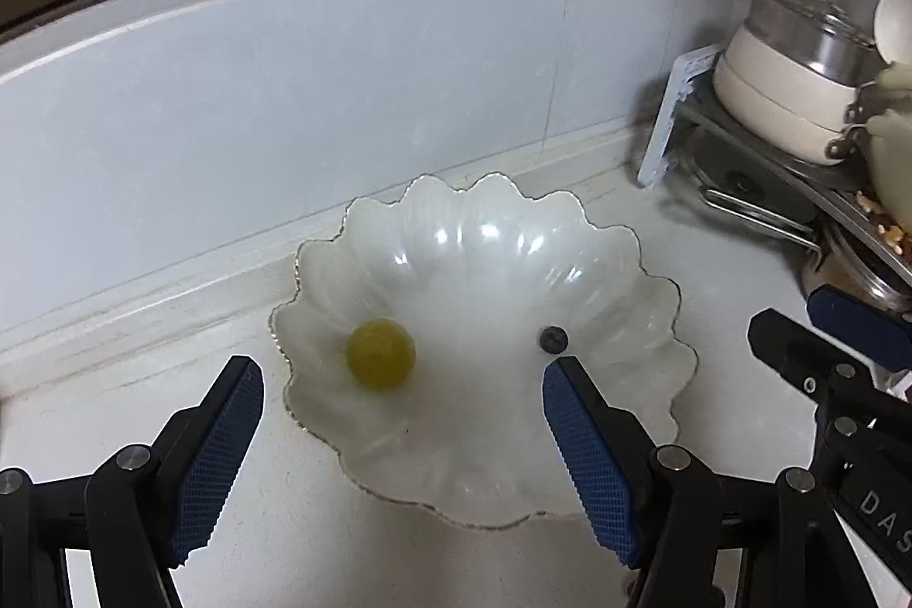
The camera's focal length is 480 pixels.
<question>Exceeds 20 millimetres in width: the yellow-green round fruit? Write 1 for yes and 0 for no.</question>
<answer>1</answer>
